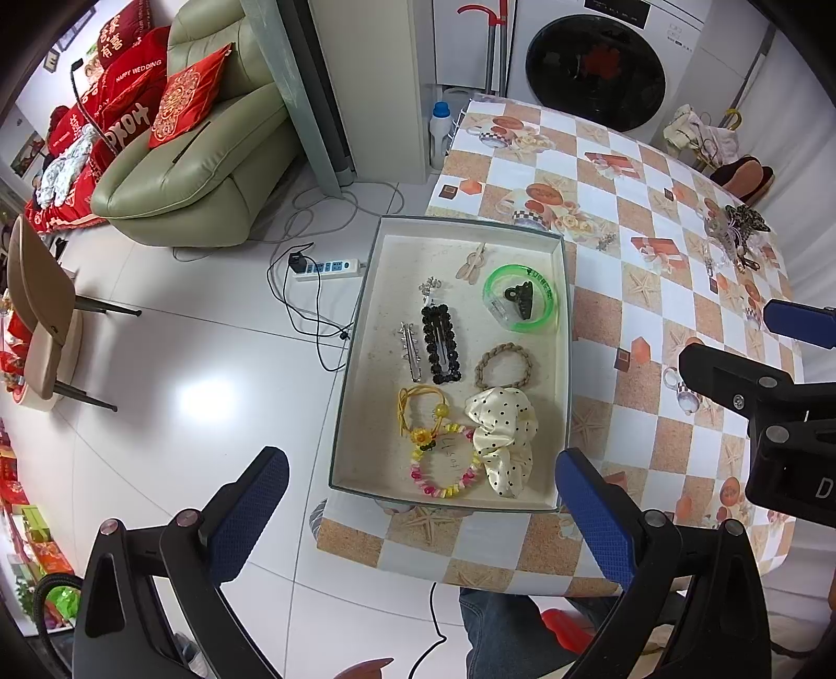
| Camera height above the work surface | 31 cm |
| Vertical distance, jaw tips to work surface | 18 cm |
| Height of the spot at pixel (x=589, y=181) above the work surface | 0 cm |
